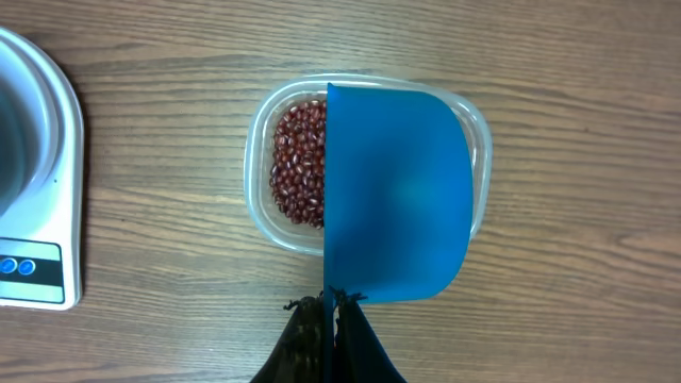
Q: How far away from the viewer does the spot at (226, 186) sit?
A: approximately 29.5 cm
Q: Please tell me the depth of the spot at (201, 140) as seen from the camera.
A: approximately 29.0 cm
Q: How far is the spot at (53, 188) to the spot at (643, 103)?
A: approximately 49.7 cm
